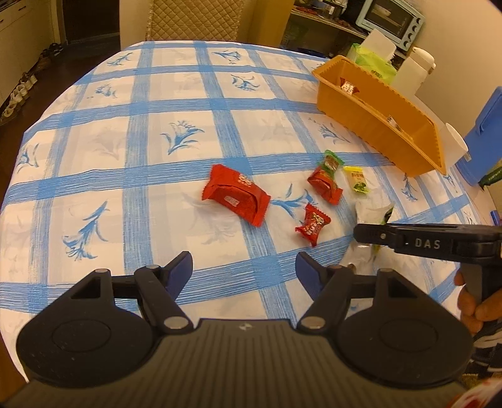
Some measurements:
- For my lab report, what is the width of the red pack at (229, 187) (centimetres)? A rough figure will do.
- 3 centimetres
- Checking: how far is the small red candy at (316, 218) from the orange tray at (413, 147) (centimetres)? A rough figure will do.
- 21 centimetres
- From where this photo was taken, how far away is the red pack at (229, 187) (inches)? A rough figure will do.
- 8 inches
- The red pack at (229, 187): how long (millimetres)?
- 63 millimetres
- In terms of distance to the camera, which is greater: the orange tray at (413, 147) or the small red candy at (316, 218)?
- the orange tray
